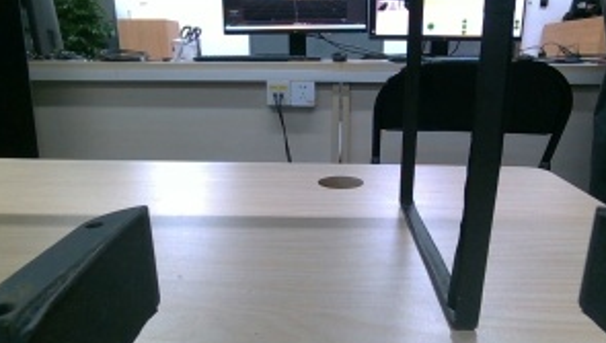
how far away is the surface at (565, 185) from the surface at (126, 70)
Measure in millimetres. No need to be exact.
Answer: Roughly 1471 millimetres
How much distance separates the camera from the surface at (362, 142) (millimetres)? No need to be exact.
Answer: Roughly 1616 millimetres
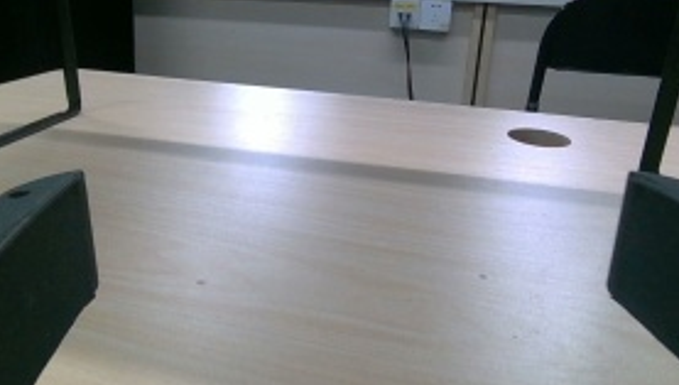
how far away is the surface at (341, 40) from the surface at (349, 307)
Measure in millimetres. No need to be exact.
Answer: Roughly 1412 millimetres
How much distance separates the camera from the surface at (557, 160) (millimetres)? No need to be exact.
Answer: Roughly 432 millimetres
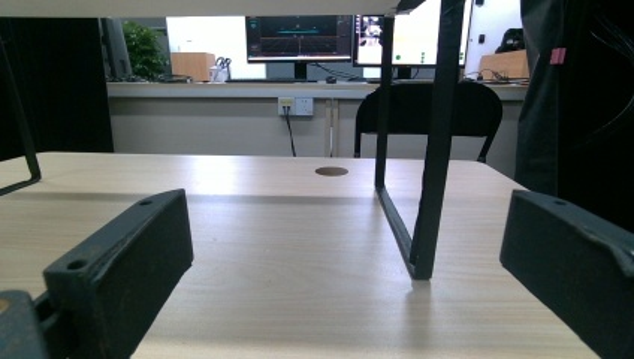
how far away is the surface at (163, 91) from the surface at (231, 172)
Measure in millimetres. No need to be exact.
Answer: Roughly 1287 millimetres
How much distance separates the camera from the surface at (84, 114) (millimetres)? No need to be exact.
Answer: Roughly 1321 millimetres
